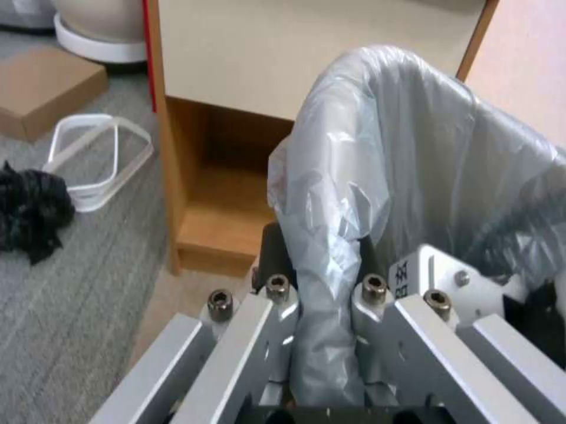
Q: Estimate the distance that separates the garbage bag near (330, 194) and the surface at (427, 225). Measure in cm. Number only.
A: 9.5
Q: Estimate the distance that separates the surface at (463, 123) and the surface at (119, 255). Measure in cm. Number only.
A: 58.5
Q: Estimate the distance that separates the surface at (304, 154) and the surface at (328, 201). Measure in cm. Number only.
A: 1.5
Q: Estimate the distance that separates the surface at (57, 141) and the surface at (31, 73). Measure in cm. Number only.
A: 22.7
Q: Out of the surface at (463, 123) and the garbage bag near (330, 194), which is closer in?
A: garbage bag near (330, 194)
Q: how far past the surface at (328, 201) is the surface at (427, 225), depth-wise
Measure in cm. Number only.
A: 6.6
